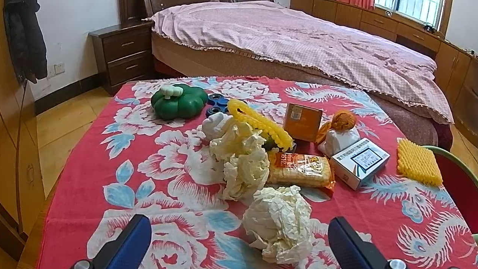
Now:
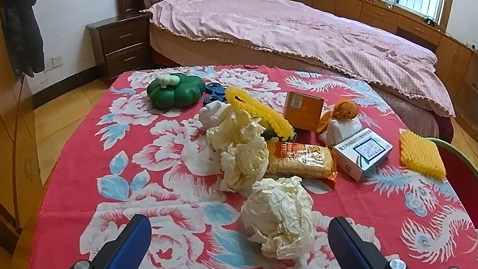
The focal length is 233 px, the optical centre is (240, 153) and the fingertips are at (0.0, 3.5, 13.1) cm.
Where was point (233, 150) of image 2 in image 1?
[235, 160]
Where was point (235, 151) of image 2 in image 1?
[237, 161]
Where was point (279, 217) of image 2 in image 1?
[279, 224]
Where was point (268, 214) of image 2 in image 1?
[268, 221]
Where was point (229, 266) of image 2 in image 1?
out of view
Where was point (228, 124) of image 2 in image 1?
[230, 136]
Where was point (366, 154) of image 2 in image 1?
[363, 163]
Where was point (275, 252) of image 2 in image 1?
[275, 258]
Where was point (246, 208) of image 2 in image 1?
[247, 215]
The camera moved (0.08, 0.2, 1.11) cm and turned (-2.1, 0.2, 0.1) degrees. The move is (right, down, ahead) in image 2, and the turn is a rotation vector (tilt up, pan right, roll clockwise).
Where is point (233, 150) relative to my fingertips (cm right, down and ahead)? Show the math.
In image 1: (235, 160)
Lens distortion: small
Corrected for the turn = (235, 160) rotated by (2.1, -0.2, -0.1) degrees = (234, 151)
Parallax in x = 234 - 233 = 1 px, too small to triangulate
Depth: about 21.6 cm
Right of the camera = (x - centre x) * depth / focal length = (233 - 240) * 21.6 / 233 = -0.6 cm
Down from the camera = (y - centre y) * depth / focal length = (150 - 153) * 21.6 / 233 = -0.3 cm
From the fingertips = (right, down, depth) - fingertips = (-0.6, -0.3, 21.6) - (0.0, 3.5, 13.1) = (-0.6, -3.8, 8.5) cm
Would closing now pinch that exact spot? no
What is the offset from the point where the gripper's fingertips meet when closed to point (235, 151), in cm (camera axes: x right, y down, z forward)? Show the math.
In image 1: (237, 161)
Lens distortion: small
Corrected for the turn = (237, 161) rotated by (2.1, -0.2, -0.1) degrees = (236, 152)
Parallax in x = 236 - 235 = 1 px, too small to triangulate
Depth: about 21.6 cm
Right of the camera = (x - centre x) * depth / focal length = (235 - 240) * 21.6 / 233 = -0.5 cm
Down from the camera = (y - centre y) * depth / focal length = (151 - 153) * 21.6 / 233 = -0.2 cm
From the fingertips = (right, down, depth) - fingertips = (-0.5, -0.2, 21.6) - (0.0, 3.5, 13.1) = (-0.5, -3.7, 8.5) cm
Would closing now pinch that exact spot? no
